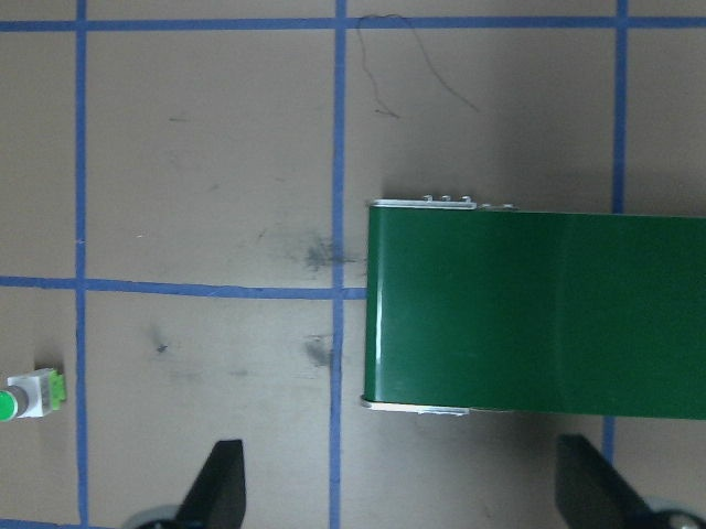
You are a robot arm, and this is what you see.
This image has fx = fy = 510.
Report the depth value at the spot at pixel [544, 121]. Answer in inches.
16.5 in

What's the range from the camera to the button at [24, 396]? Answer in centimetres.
43.2 cm

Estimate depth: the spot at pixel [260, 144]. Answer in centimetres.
43.8 cm

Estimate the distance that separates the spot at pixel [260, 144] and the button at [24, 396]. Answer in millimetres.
294 mm

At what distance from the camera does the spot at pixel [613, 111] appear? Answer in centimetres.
41.3 cm

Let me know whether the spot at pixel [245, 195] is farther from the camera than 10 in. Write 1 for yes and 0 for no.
1

